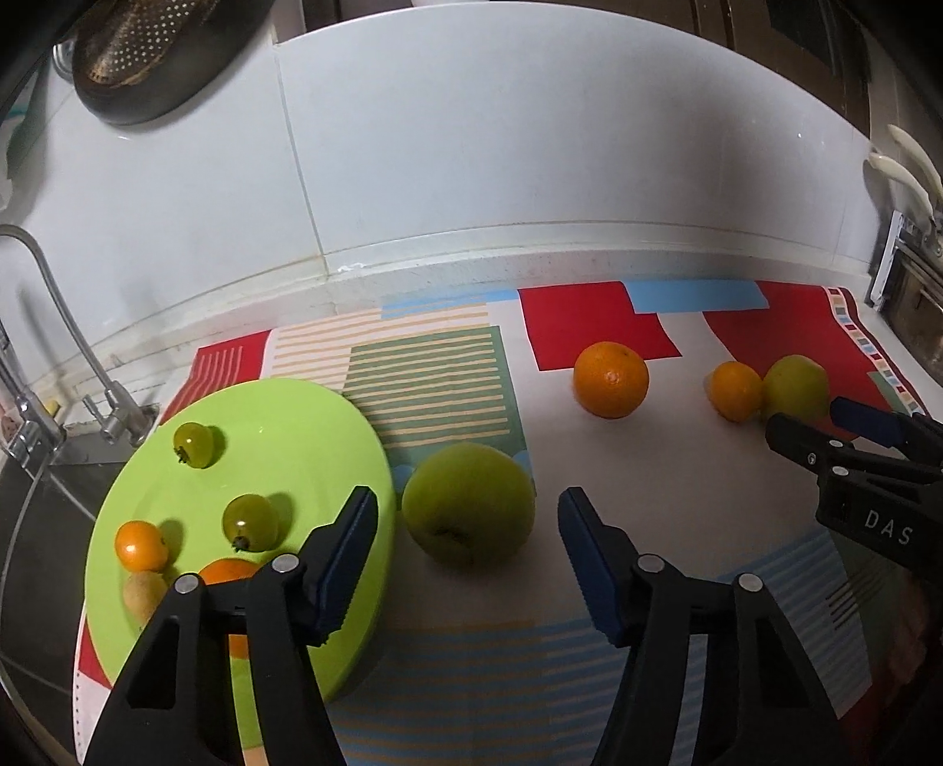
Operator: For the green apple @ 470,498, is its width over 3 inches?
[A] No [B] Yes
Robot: A
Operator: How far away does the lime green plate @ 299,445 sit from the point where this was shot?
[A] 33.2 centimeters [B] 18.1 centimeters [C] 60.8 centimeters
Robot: B
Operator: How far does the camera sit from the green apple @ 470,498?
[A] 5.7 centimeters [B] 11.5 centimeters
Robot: B
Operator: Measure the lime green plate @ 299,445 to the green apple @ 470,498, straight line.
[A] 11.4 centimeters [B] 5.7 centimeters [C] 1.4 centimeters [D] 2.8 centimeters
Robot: A
